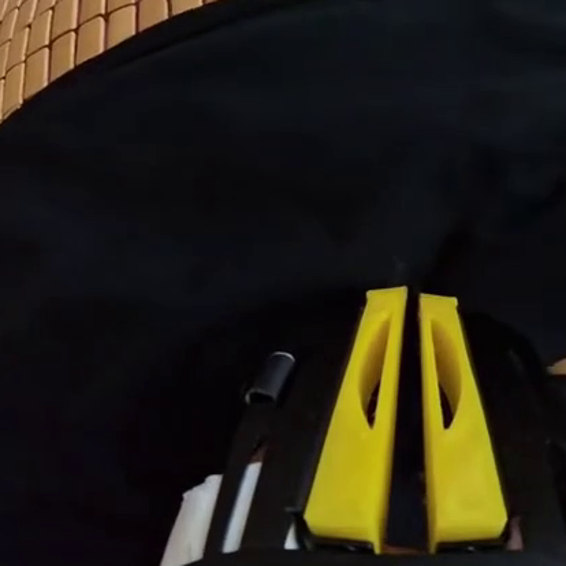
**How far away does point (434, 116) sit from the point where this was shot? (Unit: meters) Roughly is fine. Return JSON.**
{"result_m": 0.16}

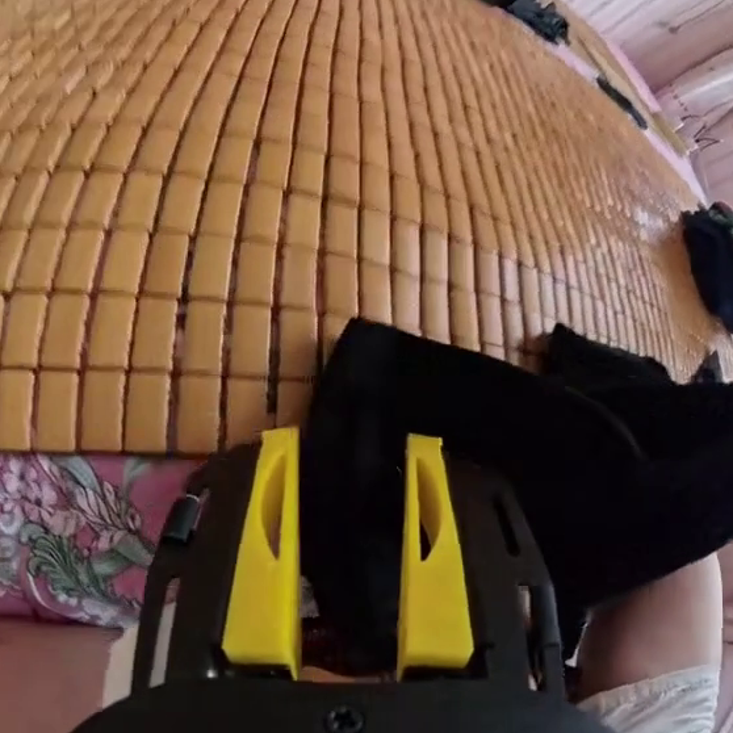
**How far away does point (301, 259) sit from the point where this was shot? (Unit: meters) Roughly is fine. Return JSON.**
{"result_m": 0.24}

